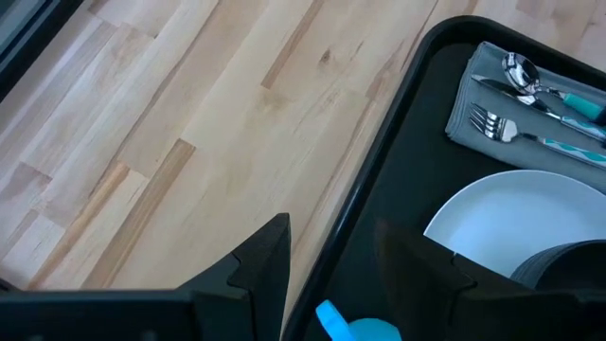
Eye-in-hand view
Question: How far is the smooth white plate at pixel <501, 213> from where the picture was taken (cm)? Leave out the unit.
Answer: 32.7

Question: depth from camera for the black plastic tray at pixel <398, 180>
(Unit: cm) Leave out the unit.
Answer: 33.4

Question: how far away is the spot at pixel <235, 227> from the camera in this shot
(Unit: cm) Leave out the unit.
Answer: 31.6

Question: What depth does the camera see the spot at pixel <184, 37> at (cm)? Leave out the unit.
Answer: 35.3

Question: Give me the direct distance from the smooth white plate at pixel <501, 213> to the black plastic tray at pixel <398, 180>. (Unit: cm) Leave out the unit.
Answer: 11.6

Question: does the spot at pixel <552, 275> sit closer to the lens than the spot at pixel <431, 314> does
(yes/no)
Answer: no

Question: If I drew a straight line from the spot at pixel <235, 227> to the spot at pixel <329, 79>, how long would it be (cm)? Leave out the unit.
Answer: 19.6

